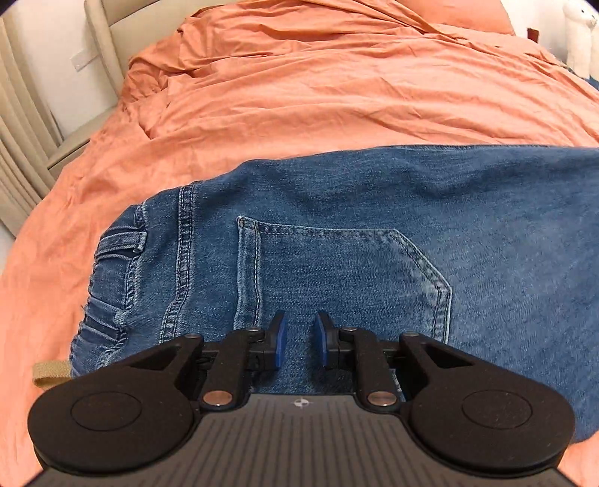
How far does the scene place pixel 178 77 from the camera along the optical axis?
60.4 cm

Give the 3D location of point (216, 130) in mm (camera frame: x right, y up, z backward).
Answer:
(-109, 152, -322)

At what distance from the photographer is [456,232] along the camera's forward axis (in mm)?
192

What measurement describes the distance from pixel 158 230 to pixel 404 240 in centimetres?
17.9

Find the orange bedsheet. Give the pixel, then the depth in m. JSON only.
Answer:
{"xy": [299, 94], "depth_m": 0.385}

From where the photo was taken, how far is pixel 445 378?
0.204ft

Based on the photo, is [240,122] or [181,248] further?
[240,122]

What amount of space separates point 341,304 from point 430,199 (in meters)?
0.117

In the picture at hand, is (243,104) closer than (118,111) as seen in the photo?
Yes

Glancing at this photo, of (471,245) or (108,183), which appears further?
(108,183)

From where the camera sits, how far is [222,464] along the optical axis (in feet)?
0.128

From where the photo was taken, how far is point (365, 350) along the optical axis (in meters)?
0.087

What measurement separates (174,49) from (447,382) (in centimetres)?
101.6

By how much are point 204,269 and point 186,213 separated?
4.9 centimetres

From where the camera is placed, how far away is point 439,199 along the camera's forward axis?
0.207 m

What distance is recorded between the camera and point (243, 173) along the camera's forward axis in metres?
0.219

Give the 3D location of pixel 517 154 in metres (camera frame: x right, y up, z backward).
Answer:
(0.229, 0.101, -0.214)

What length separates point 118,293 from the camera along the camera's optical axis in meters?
0.168

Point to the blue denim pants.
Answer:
(355,239)
